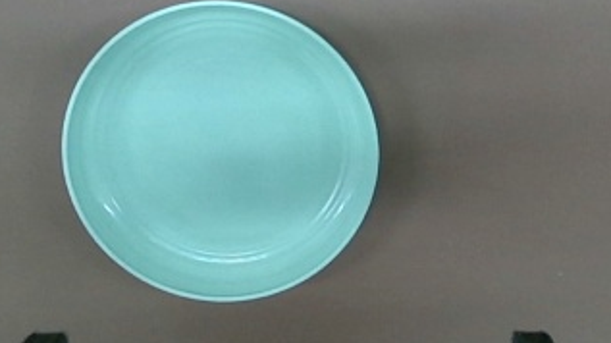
To pick up the green plate, how wide is it across, in cm?
=> ~19.8 cm
